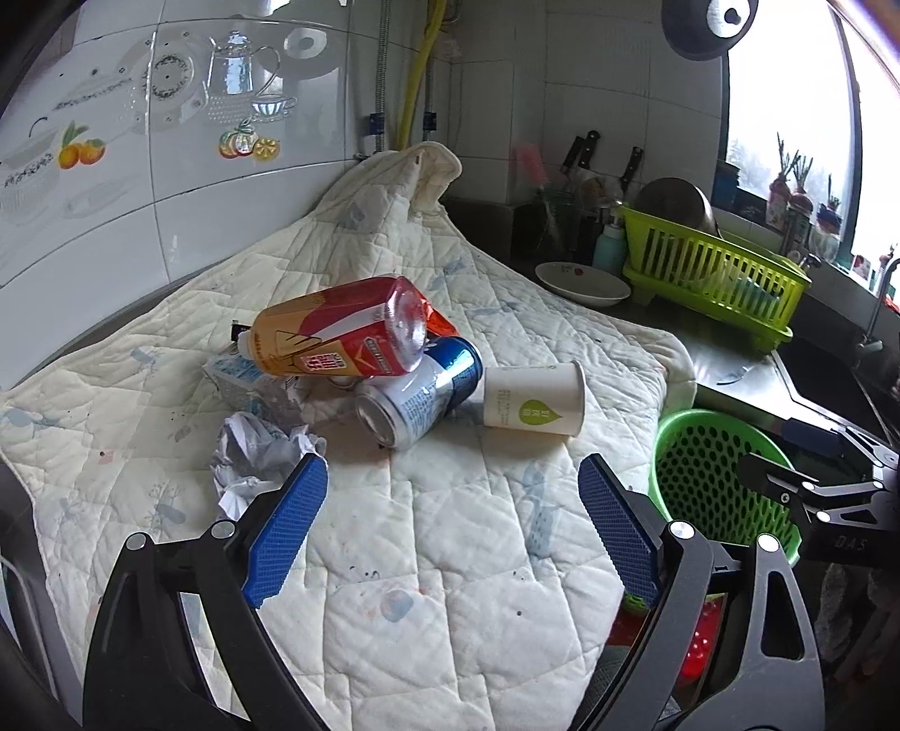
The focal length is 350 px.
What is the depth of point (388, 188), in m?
0.450
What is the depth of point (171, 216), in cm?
28.9
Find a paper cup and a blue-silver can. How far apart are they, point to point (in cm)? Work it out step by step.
Paper cup: pixel (545, 397), depth ~ 27.4 cm
Blue-silver can: pixel (398, 407), depth ~ 25.1 cm
Difference in the image plane ~ 11.5 cm
Depth difference = 27.4 - 25.1 = 2.3 cm
Total distance = sqrt(difference in the image plane**2 + depth difference**2) = sqrt(11.5**2 + 2.3**2) = 11.7 cm
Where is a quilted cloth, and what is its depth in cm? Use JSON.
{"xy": [454, 587], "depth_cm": 19.0}
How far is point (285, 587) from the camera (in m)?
0.175
